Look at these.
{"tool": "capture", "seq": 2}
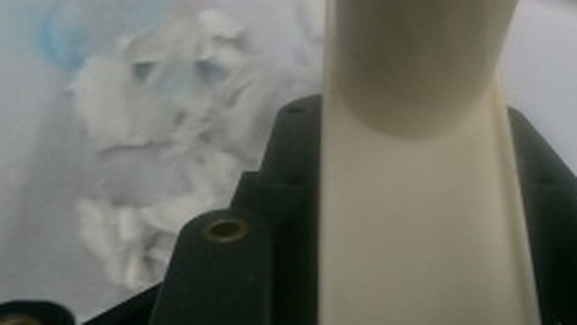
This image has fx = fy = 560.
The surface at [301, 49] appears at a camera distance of 8.0 in.
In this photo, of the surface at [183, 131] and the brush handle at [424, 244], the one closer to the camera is the brush handle at [424, 244].
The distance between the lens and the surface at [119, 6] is 7.4 in.
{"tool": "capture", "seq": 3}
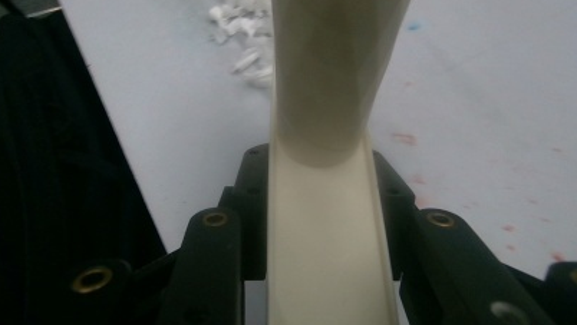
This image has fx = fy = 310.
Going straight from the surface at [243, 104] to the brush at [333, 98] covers 5.5 in.
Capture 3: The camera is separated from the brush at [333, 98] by 2.9 in.
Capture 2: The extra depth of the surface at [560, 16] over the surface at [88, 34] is 3.0 in.
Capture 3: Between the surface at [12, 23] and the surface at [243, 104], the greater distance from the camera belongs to the surface at [12, 23].
